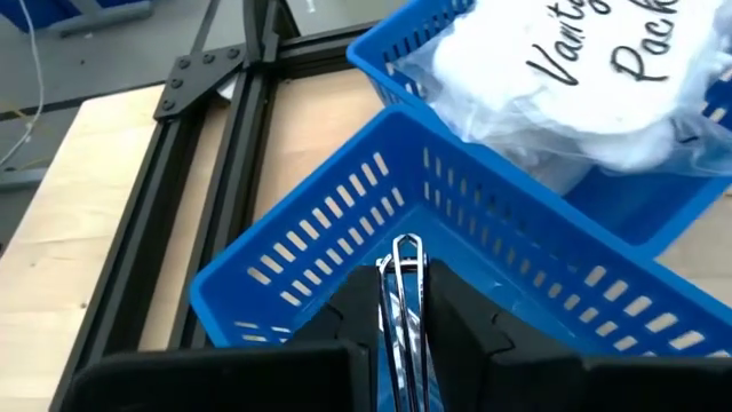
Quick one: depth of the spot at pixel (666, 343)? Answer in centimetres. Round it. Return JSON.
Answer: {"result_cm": 12}
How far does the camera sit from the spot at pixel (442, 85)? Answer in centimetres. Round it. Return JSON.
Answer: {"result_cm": 16}
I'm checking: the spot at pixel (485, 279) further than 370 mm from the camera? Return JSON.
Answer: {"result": false}
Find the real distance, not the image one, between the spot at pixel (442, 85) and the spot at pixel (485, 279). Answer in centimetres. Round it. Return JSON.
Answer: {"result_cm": 9}
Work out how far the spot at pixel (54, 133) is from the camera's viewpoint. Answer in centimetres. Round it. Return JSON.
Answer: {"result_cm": 182}
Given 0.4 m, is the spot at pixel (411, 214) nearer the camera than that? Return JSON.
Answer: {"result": true}
